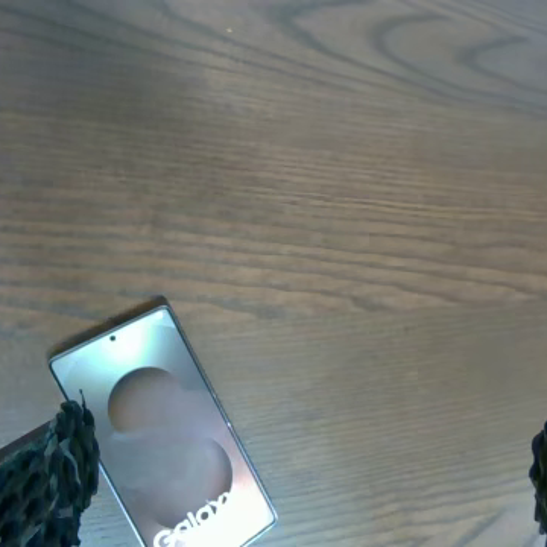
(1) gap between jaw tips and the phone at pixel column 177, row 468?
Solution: Distance is 24.8 centimeters.
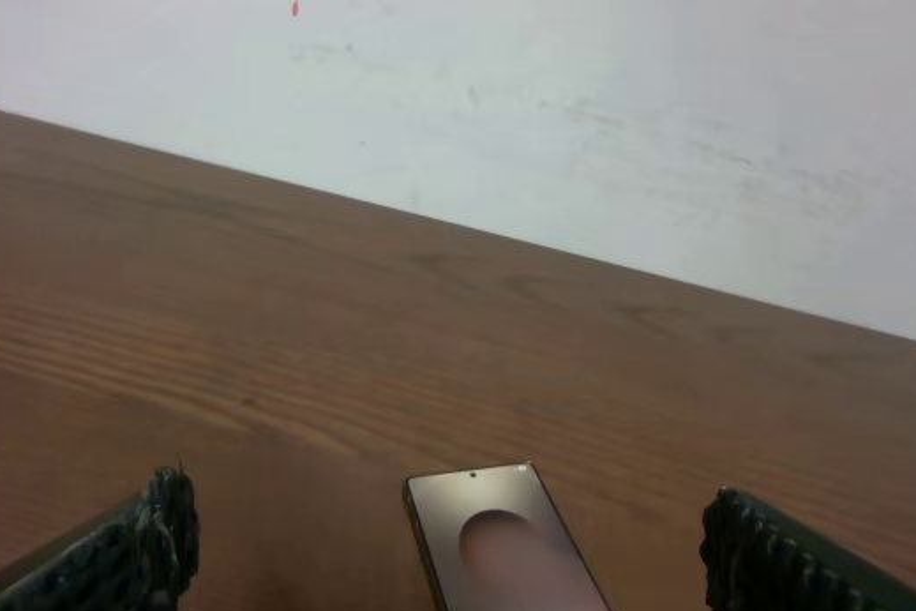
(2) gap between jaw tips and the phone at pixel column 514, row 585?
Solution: Distance is 19.3 centimeters.
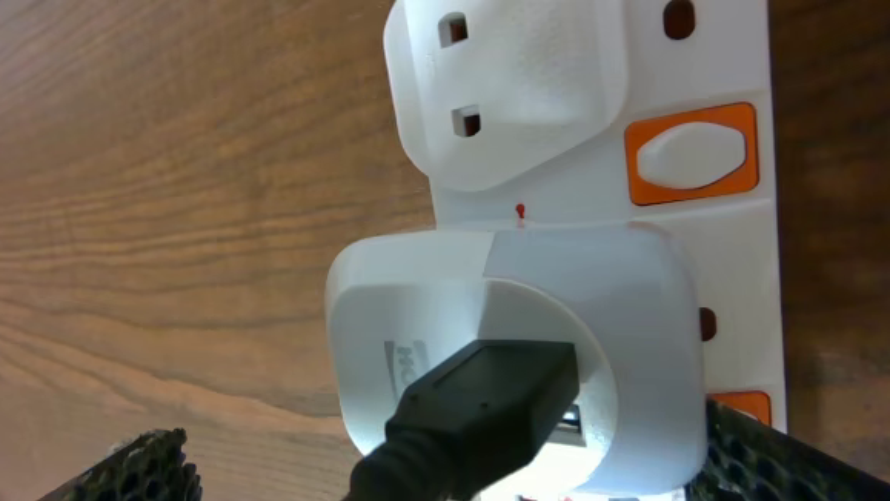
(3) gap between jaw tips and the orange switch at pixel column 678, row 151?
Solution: Distance is 7.4 centimeters.
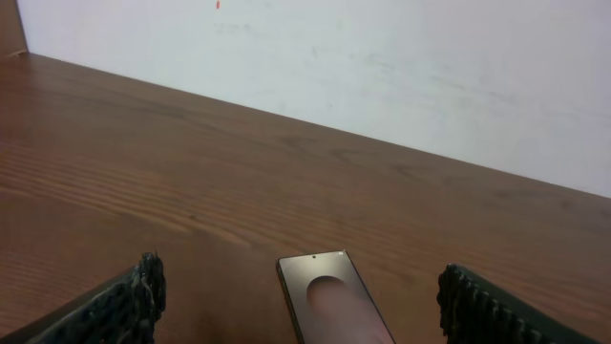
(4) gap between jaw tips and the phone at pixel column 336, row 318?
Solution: Distance is 19.2 centimeters.
